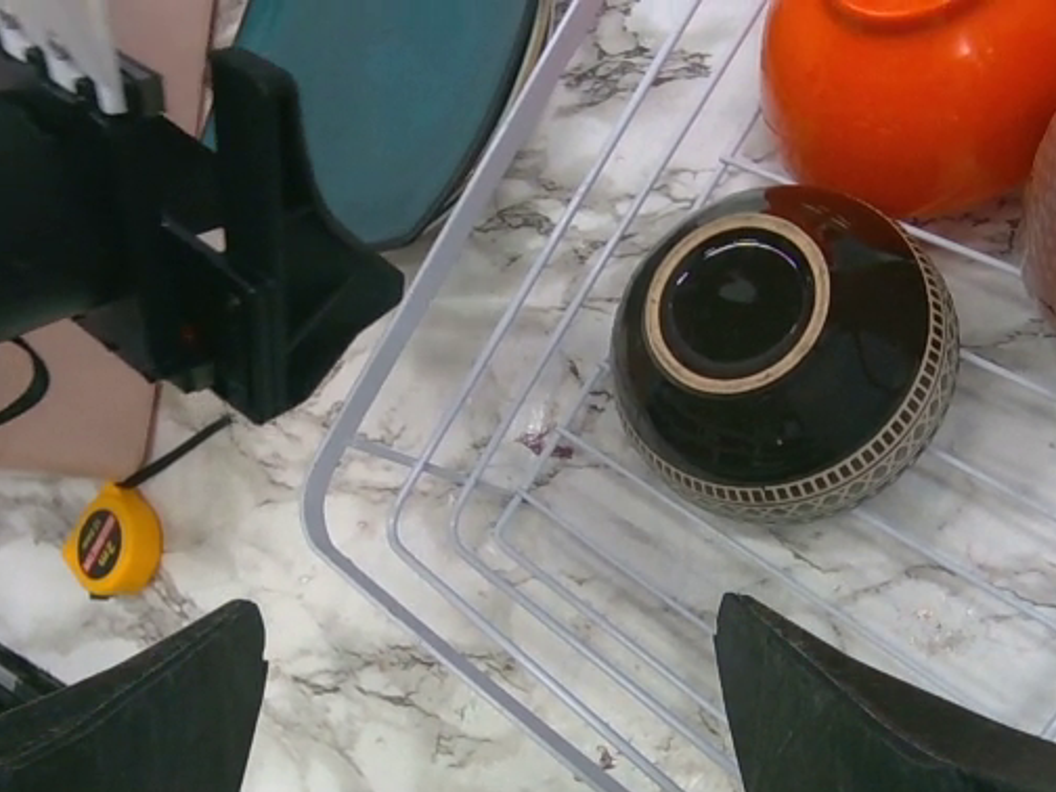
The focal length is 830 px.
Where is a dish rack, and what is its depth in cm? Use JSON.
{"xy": [1010, 581], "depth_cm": 26.7}
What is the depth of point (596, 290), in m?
0.354
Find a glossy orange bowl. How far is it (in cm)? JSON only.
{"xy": [914, 105], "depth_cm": 23.5}
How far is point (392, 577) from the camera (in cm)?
38.5
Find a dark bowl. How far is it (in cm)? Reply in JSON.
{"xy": [788, 325], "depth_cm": 22.4}
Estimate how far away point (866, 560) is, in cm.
28.9
